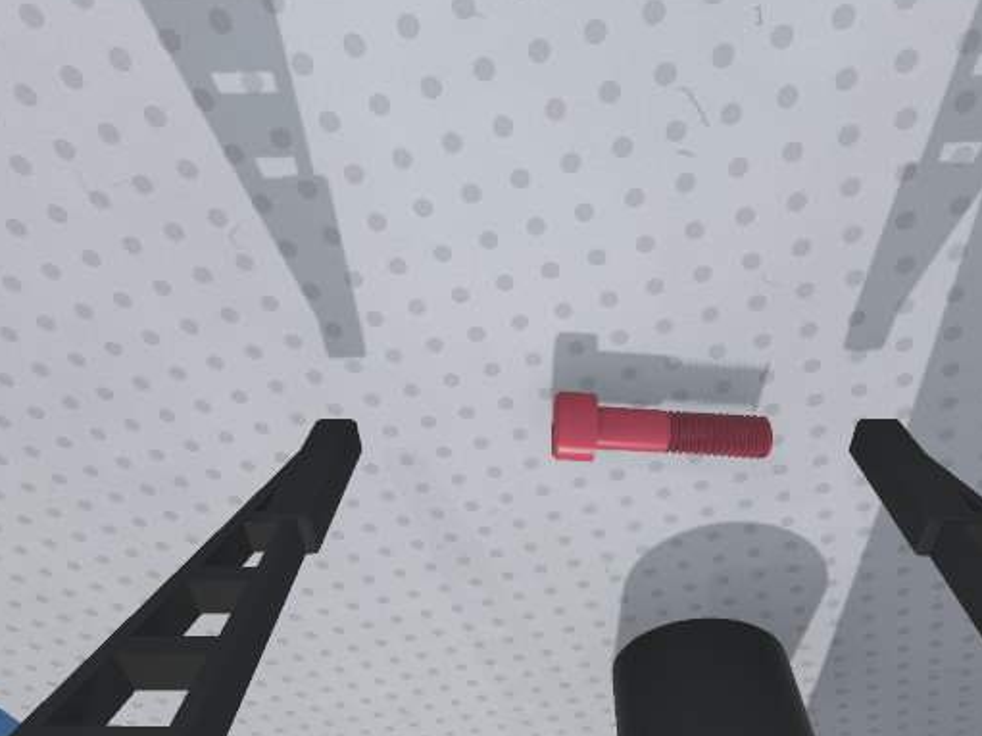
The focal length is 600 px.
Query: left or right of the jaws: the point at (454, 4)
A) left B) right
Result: A)
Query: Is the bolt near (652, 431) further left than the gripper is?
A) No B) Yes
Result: A)
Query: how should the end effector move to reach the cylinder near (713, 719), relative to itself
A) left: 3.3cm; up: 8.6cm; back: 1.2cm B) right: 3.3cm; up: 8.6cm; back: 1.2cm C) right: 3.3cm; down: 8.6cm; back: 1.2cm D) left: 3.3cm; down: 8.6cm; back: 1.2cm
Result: C)
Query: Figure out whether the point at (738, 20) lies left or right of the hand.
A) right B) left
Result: A)
